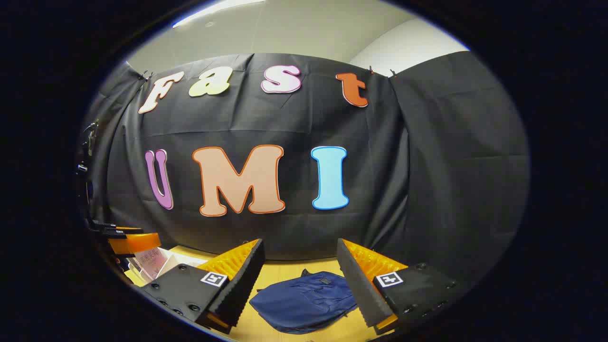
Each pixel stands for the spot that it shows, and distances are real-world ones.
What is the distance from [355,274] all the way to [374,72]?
1244 mm

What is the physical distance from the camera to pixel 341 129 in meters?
0.667

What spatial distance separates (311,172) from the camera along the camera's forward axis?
638 millimetres

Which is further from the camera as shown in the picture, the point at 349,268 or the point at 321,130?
the point at 321,130

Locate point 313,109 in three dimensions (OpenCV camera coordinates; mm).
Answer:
(41, -348, 653)

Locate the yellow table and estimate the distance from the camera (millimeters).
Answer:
(284,272), 580 millimeters

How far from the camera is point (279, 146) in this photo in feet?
2.028

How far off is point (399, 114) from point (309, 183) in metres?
0.705

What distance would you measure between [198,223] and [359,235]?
797 millimetres

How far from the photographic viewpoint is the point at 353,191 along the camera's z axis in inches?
25.46

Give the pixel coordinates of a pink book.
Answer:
(152,261)

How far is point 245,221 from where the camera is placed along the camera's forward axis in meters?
0.615

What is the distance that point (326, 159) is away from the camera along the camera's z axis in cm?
63.8

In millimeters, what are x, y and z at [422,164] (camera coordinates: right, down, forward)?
(570, -64, 575)

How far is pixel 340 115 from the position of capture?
0.671m

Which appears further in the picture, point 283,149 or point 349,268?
point 283,149

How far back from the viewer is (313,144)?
643 millimetres

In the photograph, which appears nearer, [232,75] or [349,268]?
[349,268]

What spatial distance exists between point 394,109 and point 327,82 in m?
0.425

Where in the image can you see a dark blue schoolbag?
(304, 299)
